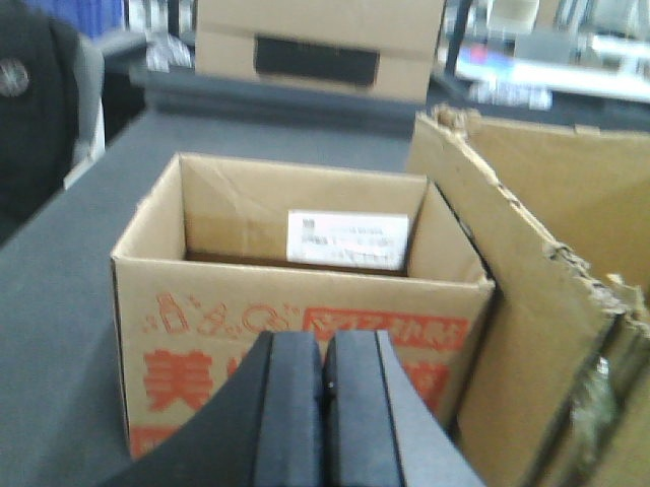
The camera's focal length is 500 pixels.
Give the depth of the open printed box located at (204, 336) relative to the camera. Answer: 27.1 centimetres
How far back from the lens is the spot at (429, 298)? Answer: 26.9 centimetres
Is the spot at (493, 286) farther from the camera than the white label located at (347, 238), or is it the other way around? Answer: the white label located at (347, 238)
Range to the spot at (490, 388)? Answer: 28.3 centimetres
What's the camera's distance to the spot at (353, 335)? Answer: 9.8 centimetres
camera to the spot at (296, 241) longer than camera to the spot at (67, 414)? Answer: yep
